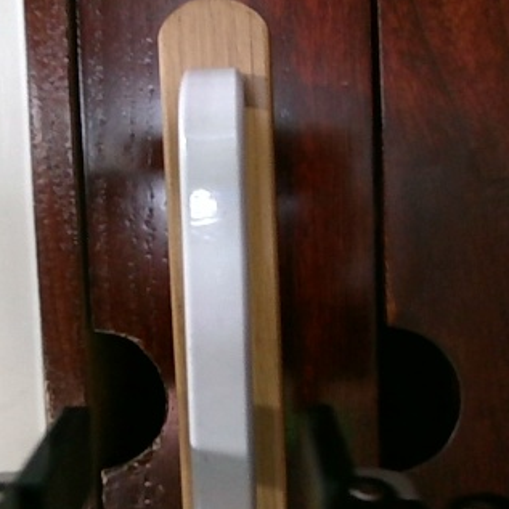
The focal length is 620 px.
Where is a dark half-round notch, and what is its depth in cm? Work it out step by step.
Location: (126, 387)
Endpoints: (128, 336), (134, 458)
Span in the image = sqrt((134 - 128)^2 + (458 - 336)^2) = 122 px
Real span ≈ 3.6 cm
Distance = focal length * real span / span in the image = 620 * 3.6 / 122 = 18.3 cm
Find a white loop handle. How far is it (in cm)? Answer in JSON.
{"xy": [211, 291], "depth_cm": 14.0}
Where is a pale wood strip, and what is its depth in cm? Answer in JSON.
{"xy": [217, 34], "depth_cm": 16.3}
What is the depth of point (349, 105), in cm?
16.5
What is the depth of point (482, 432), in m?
0.169
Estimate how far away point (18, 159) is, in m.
0.174
